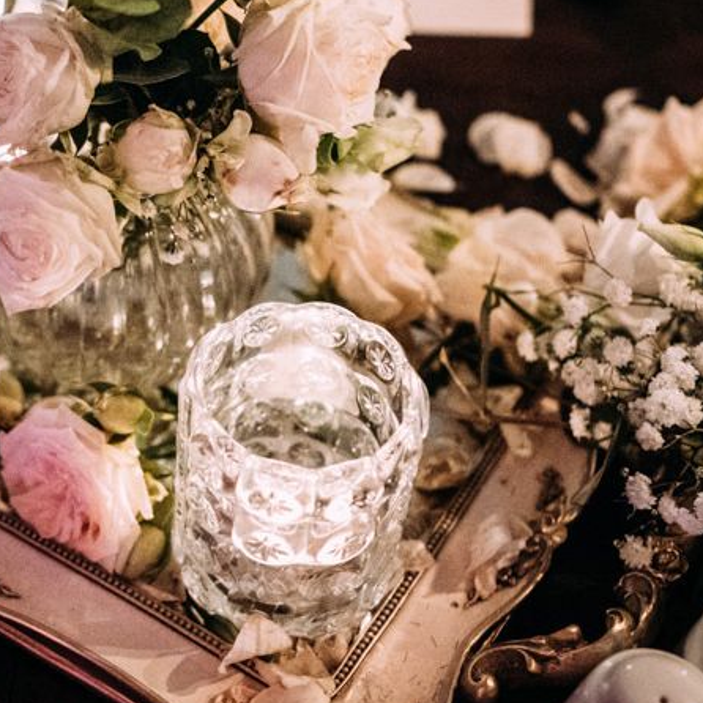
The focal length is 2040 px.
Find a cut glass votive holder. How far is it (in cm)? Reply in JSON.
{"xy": [295, 467], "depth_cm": 59.9}
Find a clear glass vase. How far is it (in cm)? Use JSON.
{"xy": [136, 301], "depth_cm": 66.1}
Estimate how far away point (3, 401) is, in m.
0.688
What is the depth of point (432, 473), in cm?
69.0
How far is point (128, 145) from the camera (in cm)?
58.8
